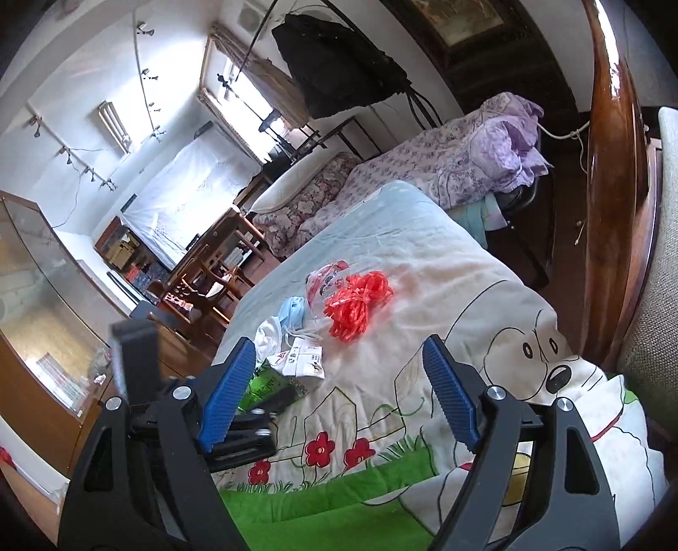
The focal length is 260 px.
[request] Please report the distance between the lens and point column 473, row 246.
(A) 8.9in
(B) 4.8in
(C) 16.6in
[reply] (A) 8.9in
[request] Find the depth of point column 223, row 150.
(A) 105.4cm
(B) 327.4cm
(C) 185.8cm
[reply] (B) 327.4cm
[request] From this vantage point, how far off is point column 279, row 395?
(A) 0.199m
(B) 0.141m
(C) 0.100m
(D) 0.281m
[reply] (A) 0.199m
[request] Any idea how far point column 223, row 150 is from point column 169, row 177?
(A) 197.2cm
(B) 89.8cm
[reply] (B) 89.8cm
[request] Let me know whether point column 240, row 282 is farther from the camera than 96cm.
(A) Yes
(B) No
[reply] (A) Yes
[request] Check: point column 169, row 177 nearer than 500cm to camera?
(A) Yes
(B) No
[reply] (A) Yes
